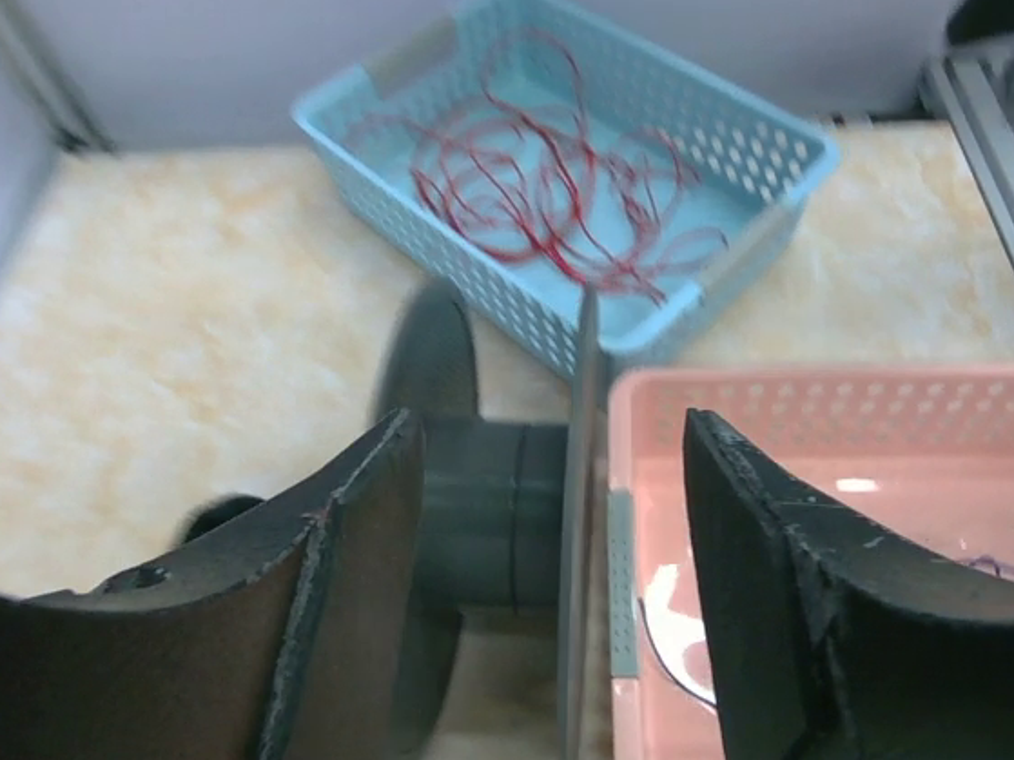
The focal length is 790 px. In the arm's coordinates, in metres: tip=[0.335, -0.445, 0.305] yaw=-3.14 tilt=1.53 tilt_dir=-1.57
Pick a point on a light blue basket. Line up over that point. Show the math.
Light blue basket: at (764, 155)
Where the gripper would land: (608, 689)
Error right in the image ≈ 0.116 m
Error up in the image ≈ 0.331 m
Image right, in the arm's axes = (cos(yaw), sin(yaw)) = (cos(-3.14), sin(-3.14)) = (-1.000, -0.002)
Image up, in the arm's axes = (-sin(yaw), cos(yaw)) = (0.002, -1.000)
Move = error right × image right + error up × image up = 0.116 × (-1.000, -0.002) + 0.331 × (0.002, -1.000) = (-0.115, -0.331) m
New position = tip + move = (0.335, -0.445) + (-0.115, -0.331) = (0.220, -0.776) m
Distance to move = √((-0.115)² + (-0.331)²) = 0.350 m
Lined up before the move (within 0.02 m)? 0.350 ≥ 0.02, so no
